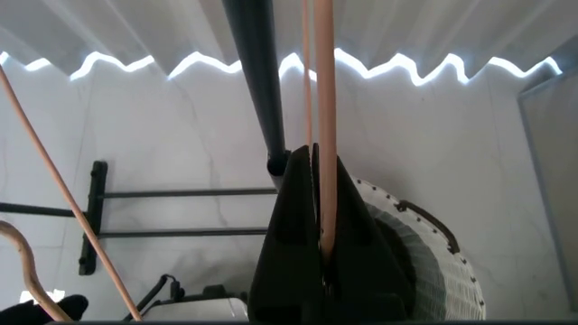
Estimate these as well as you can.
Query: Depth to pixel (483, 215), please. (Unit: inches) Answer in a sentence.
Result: Pixel (483, 215) sits 41.0 in from the camera.
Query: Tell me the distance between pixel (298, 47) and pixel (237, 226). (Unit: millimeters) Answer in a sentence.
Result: From pixel (298, 47) to pixel (237, 226) it is 687 mm.
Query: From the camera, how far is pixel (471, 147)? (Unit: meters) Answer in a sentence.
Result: Along the camera's viewing axis, pixel (471, 147) is 1.111 m out.
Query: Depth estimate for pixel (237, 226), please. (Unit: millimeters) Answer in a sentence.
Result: The distance from the camera to pixel (237, 226) is 1047 mm.
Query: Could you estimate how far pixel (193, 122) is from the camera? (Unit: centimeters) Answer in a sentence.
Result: Looking through the camera, pixel (193, 122) is about 112.9 cm away.
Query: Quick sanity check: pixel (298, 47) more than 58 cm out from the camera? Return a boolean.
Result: true
